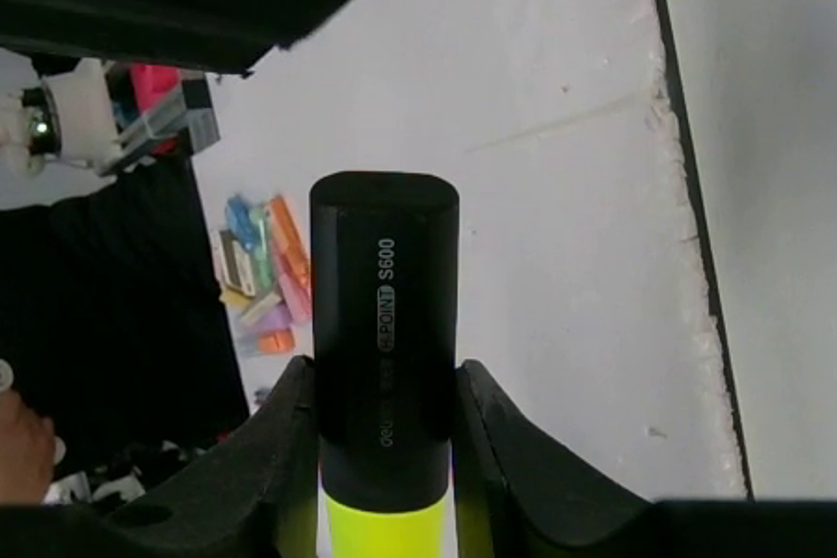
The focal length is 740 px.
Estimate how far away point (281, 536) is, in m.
0.078
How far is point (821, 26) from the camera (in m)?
0.268
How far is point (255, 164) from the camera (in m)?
0.683
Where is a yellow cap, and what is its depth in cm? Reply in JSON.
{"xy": [384, 551], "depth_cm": 16.1}
